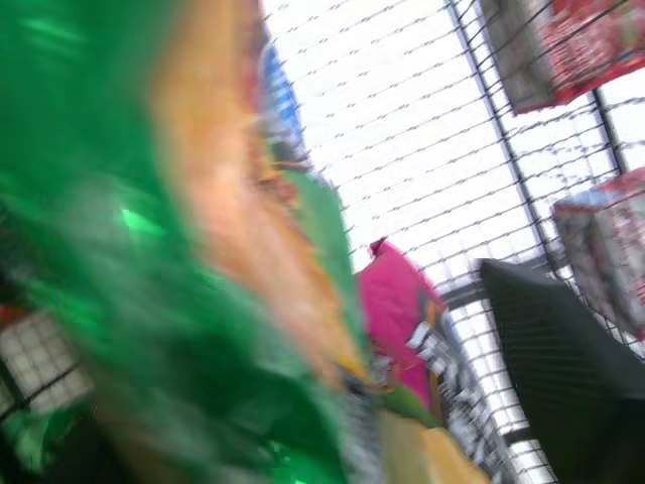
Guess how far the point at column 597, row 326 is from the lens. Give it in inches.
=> 2.7in
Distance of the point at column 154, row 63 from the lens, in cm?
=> 7.1cm
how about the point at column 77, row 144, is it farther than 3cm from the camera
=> yep
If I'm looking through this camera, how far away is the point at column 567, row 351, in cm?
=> 7.0cm
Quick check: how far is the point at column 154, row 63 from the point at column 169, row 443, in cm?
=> 6.5cm
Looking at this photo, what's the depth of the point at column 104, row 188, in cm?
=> 6.3cm
